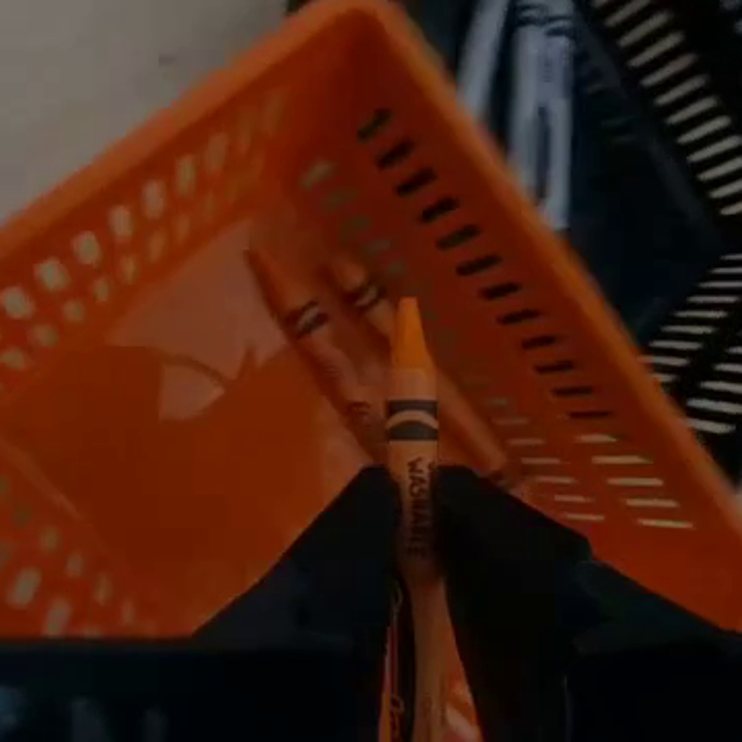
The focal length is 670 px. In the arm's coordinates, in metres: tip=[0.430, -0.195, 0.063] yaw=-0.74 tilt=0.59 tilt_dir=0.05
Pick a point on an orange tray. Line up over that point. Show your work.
Orange tray: pixel (60, 444)
Going straight down, the gripper lands at: (297, 468)
Offset right in the picture: about -0.053 m
Offset up in the picture: about 0.007 m
Picture right, in the arm's axes = (cos(yaw), sin(yaw)) = (cos(-0.74), sin(-0.74)) = (0.738, -0.674)
Picture up, in the arm's axes = (-sin(yaw), cos(yaw)) = (0.674, 0.738)
Move = offset right * picture right + offset up * picture up = -0.053 * (0.738, -0.674) + 0.007 * (0.674, 0.738) = (-0.034, 0.041) m
Target = tip + move = (0.430, -0.195) + (-0.034, 0.041) = (0.396, -0.154) m
Length of the move = sqrt((-0.034)^2 + 0.041^2) = 0.053 m
Lined up before moving (within 0.02 m)? 0.053 >= 0.02, so no
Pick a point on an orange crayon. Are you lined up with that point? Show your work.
Orange crayon: pixel (413, 524)
Going straight down, the gripper lands at: (297, 468)
Offset right in the picture: about -0.009 m (measured parallel to the ground, though from here the point appears right of the landing spot)
Offset up in the picture: about -0.002 m
Picture right, in the arm's axes = (cos(yaw), sin(yaw)) = (cos(-0.74), sin(-0.74)) = (0.738, -0.674)
Picture up, in the arm's axes = (-sin(yaw), cos(yaw)) = (0.674, 0.738)
Move = offset right * picture right + offset up * picture up = -0.009 * (0.738, -0.674) + (-0.002) * (0.674, 0.738) = (-0.008, 0.005) m
Target = tip + move = (0.430, -0.195) + (-0.008, 0.005) = (0.422, -0.190) m
Length of the move = sqrt((-0.008)^2 + 0.005^2) = 0.009 m
Lined up (within 0.02 m)? 0.009 < 0.02, so yes
